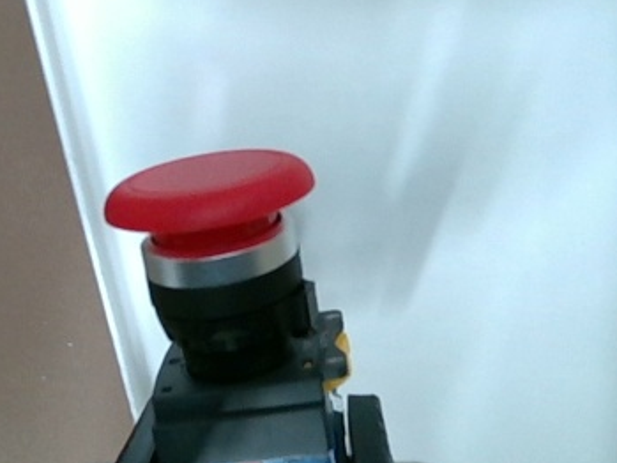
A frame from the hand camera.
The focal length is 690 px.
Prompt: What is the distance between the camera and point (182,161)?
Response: Roughly 15.1 centimetres from the viewpoint.

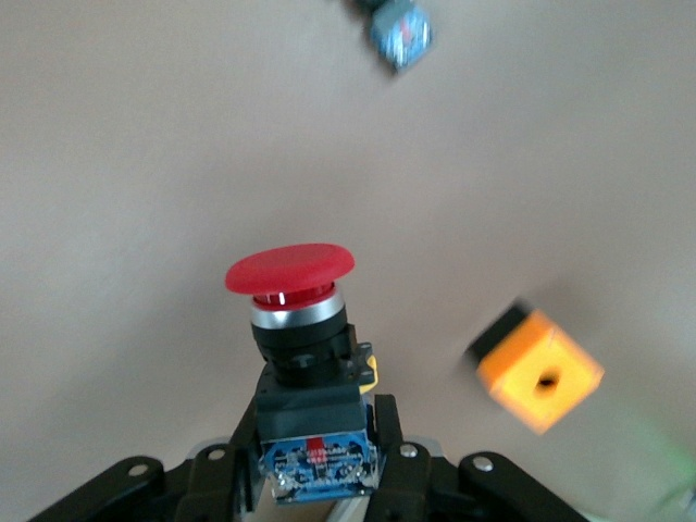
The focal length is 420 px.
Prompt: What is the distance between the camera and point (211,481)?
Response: Roughly 10.3 centimetres from the viewpoint.

